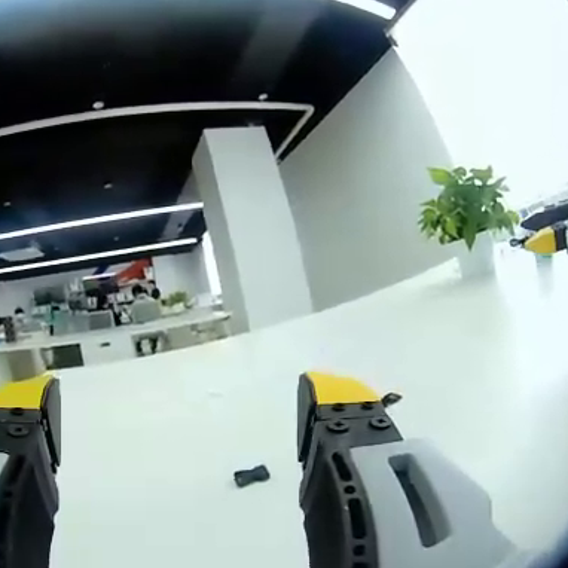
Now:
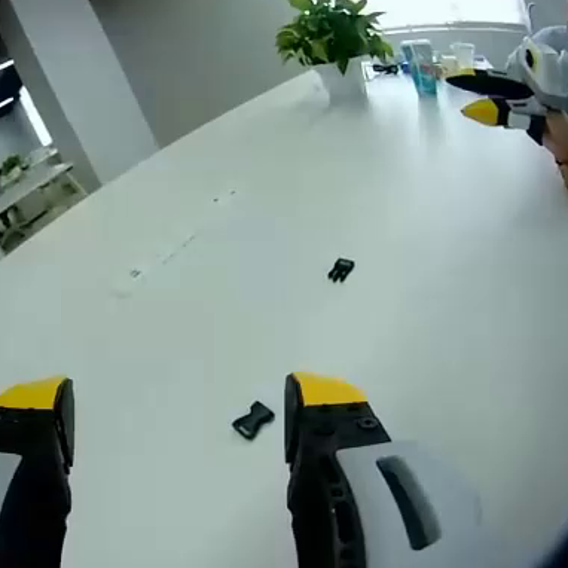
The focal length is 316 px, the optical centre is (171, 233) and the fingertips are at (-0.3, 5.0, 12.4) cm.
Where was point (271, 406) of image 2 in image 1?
[270, 469]
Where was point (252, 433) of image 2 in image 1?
[245, 483]
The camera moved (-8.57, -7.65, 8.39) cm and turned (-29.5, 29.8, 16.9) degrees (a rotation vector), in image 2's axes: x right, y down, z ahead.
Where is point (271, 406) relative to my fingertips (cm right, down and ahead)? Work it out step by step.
In image 1: (270, 469)
Lens distortion: too large to triangulate
Depth ~ 20.8 cm
Right of the camera ~ 7.7 cm
Down from the camera ~ 13.3 cm
From the fingertips = (right, down, depth) - fingertips = (7.7, 13.3, 20.8) - (-0.3, 5.0, 12.4) = (8.0, 8.3, 8.4) cm
Between the fingers? no
